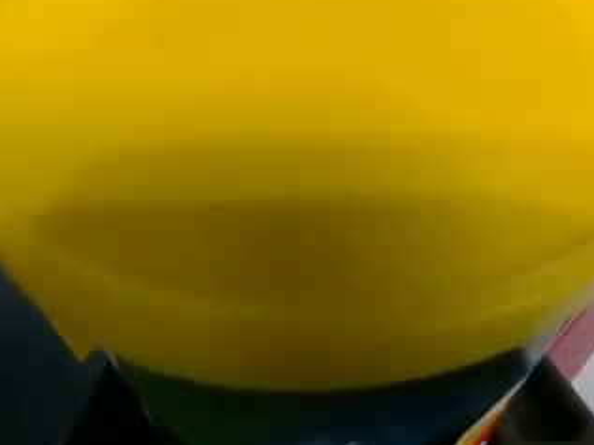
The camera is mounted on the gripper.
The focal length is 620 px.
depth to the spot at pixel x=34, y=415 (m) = 0.301
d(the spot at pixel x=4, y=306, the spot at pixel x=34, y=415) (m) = 0.082
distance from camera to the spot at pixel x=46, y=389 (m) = 0.312
